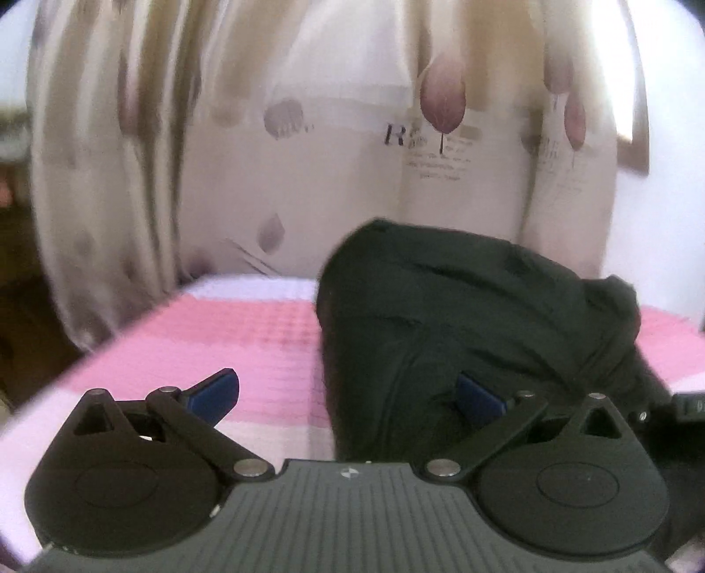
**Question:** Check if the point at (276, 132) is closer to camera than the point at (452, 62). Reply YES or NO.
**Answer:** NO

**Question:** Say whether the point at (251, 387) sits closer to the lens than the point at (441, 118) does. Reply YES or NO.
**Answer:** YES

**Question:** Camera distance of the point at (117, 309) (inches)? A rough figure will do. Number only.
**Answer:** 27

**Question:** What distance is the point at (231, 31) from the camera at (inches)? A rough figure will do. Number only.
**Answer:** 17

